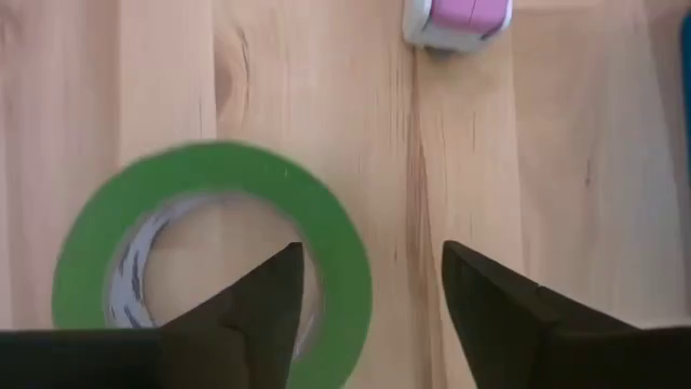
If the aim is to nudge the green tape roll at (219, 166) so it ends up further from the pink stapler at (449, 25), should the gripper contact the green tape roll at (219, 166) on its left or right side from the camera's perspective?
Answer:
right
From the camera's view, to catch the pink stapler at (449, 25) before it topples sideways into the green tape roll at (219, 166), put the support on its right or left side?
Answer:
left
